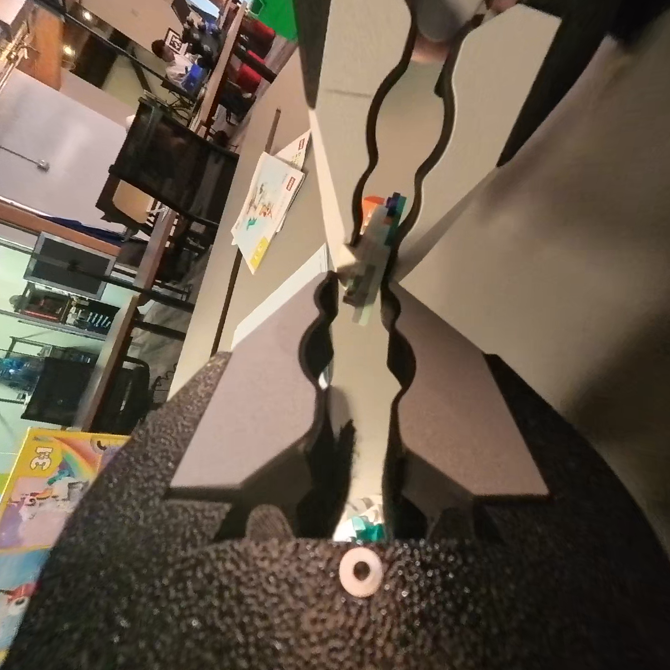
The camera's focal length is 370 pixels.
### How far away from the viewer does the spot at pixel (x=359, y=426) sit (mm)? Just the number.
208

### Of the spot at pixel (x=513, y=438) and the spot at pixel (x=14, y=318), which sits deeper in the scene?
spot at pixel (x=14, y=318)

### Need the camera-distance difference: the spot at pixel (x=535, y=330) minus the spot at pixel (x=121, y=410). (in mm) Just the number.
-2528

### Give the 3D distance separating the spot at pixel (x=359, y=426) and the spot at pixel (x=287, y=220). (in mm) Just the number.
268

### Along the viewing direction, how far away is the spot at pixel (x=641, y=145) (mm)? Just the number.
125

